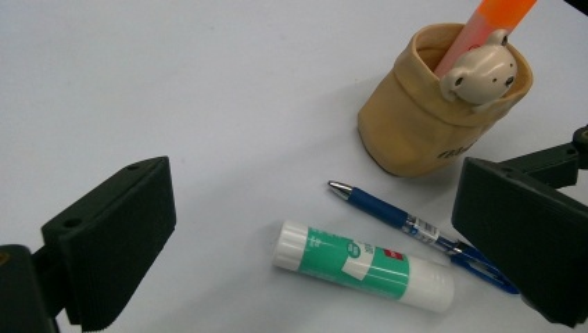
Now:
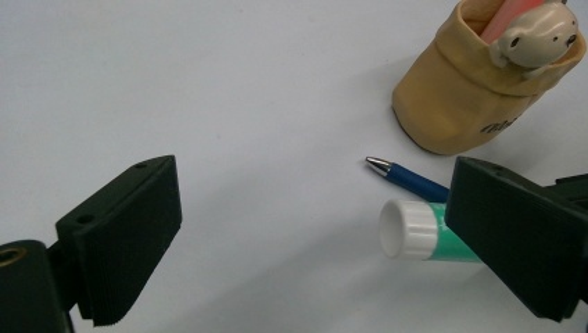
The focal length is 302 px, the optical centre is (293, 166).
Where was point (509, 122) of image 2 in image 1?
[465, 148]
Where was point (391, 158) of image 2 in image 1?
[353, 181]
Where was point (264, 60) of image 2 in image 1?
[233, 80]
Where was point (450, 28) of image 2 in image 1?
[405, 59]
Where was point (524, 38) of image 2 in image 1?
[467, 78]
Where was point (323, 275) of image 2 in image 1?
[281, 300]
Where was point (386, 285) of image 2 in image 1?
[342, 309]
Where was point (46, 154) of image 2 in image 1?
[3, 179]
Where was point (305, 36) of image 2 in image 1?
[276, 55]
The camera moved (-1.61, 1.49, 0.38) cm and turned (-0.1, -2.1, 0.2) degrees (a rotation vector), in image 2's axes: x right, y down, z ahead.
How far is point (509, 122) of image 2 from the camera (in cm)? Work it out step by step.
In image 1: (465, 148)
Lens distortion: small
Without the rotation = (465, 148) rotated by (0.1, 2.1, -0.2) degrees = (480, 146)
Disparity in x = 480 − 509 = -29 px
Pixels from centre = 480 − 293 = 187 px
Depth = (focal length × move right − pixels from centre × move ahead) ÷ disparity = (302 × (-1.61) − 187 × 0.38) ÷ (-29) = (-486.22 − 71.06) ÷ (-29) = -557.28 ÷ (-29) = 19.2 cm
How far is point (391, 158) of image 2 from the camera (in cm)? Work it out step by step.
In image 1: (353, 181)
Lens distortion: small
Without the rotation = (353, 181) rotated by (0.1, 2.1, -0.2) degrees = (365, 180)
Disparity in x = 365 − 391 = -26 px
Pixels from centre = 365 − 293 = 72 px
Depth = (focal length × move right − pixels from centre × move ahead) ÷ disparity = (302 × (-1.61) − 72 × 0.38) ÷ (-26) = (-486.22 − 27.36) ÷ (-26) = -513.58 ÷ (-26) = 19.8 cm
